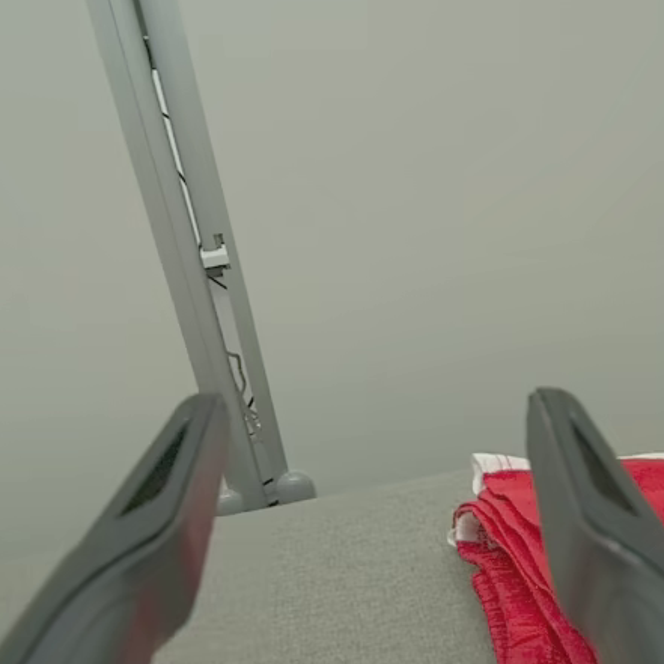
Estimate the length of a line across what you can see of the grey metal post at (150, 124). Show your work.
Physical size ≈ 7.0 cm
Opposite edges: (122, 131), (200, 112)
Size in the image = sqrt((200 - 122)^2 + (131 - 112)^2) = 80 px
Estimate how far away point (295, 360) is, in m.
0.739
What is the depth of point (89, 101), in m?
0.650
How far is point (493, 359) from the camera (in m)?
0.749
